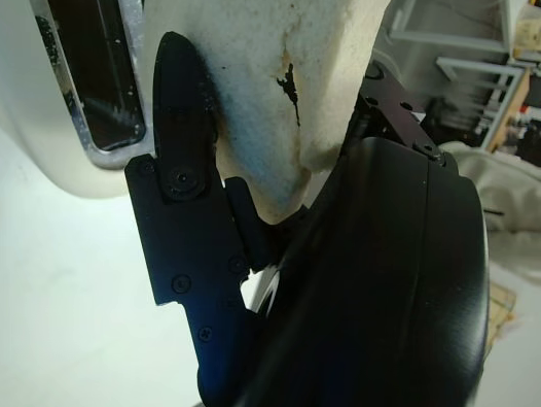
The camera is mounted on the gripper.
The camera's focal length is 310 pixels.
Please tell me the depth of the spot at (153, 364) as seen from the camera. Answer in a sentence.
The distance from the camera to the spot at (153, 364) is 22.1 inches.
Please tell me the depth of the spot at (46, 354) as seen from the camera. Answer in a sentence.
The distance from the camera to the spot at (46, 354) is 15.5 inches.
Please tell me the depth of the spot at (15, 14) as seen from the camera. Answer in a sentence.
The distance from the camera to the spot at (15, 14) is 5.5 inches.
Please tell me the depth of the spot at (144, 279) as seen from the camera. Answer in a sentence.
The distance from the camera to the spot at (144, 279) is 18.4 inches.
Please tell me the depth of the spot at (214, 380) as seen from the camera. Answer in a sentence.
The distance from the camera to the spot at (214, 380) is 2.6 inches.
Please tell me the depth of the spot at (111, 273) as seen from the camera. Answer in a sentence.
The distance from the camera to the spot at (111, 273) is 16.5 inches.
